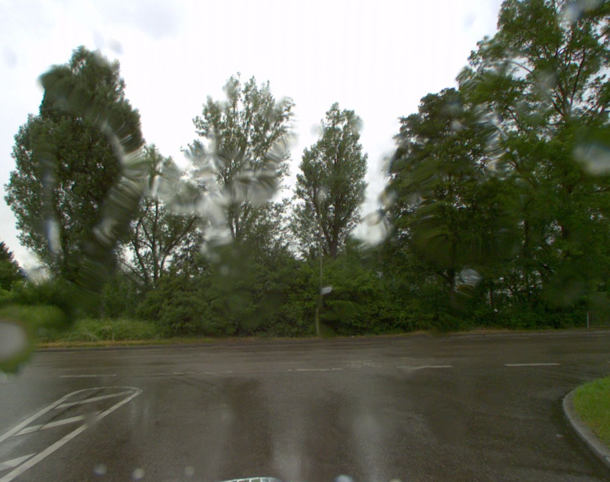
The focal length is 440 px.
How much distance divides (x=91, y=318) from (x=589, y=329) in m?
30.5

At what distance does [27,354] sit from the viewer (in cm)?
2182

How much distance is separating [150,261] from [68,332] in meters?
17.6

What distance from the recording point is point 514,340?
66.3 feet

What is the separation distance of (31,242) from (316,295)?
75.6 feet

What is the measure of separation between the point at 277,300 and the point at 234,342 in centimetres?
409

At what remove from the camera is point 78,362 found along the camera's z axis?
13.9m

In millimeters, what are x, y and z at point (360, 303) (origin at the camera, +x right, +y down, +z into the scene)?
(3045, 3593, 25445)

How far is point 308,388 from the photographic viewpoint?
8.52 m

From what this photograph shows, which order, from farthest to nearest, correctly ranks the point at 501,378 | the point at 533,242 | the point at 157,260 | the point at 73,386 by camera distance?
the point at 157,260, the point at 533,242, the point at 501,378, the point at 73,386

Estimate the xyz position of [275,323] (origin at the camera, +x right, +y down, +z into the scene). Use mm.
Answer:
(-1750, 4582, 24244)

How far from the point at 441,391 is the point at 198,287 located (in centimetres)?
2009

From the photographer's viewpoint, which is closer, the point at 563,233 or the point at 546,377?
the point at 546,377

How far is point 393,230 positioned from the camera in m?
26.4

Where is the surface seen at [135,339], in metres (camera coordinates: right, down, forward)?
(-9.41, 5.30, 22.86)

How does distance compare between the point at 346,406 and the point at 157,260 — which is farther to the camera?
the point at 157,260

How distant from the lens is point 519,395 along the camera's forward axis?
8.03m

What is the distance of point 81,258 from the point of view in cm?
3293

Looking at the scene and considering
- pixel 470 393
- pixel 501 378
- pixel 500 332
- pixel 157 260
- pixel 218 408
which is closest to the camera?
pixel 218 408

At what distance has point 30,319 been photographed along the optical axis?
25571 millimetres

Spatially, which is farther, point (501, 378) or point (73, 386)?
point (501, 378)

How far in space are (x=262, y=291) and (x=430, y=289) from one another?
1315cm

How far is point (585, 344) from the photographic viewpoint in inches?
700
